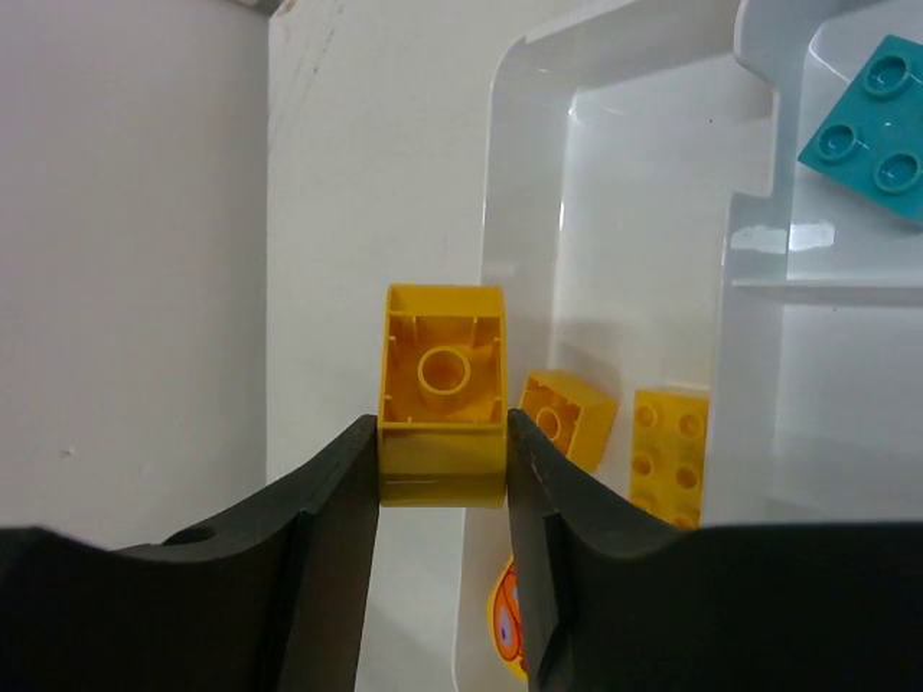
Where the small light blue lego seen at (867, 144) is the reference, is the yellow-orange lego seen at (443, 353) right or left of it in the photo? Left
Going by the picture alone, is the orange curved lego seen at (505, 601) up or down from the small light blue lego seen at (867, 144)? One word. Down
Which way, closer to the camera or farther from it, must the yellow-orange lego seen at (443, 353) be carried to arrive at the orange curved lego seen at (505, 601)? Farther
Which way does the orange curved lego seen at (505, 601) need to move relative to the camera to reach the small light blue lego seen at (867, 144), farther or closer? Closer
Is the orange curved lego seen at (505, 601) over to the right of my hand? Yep
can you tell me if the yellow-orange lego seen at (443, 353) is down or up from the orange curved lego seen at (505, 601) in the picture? Up
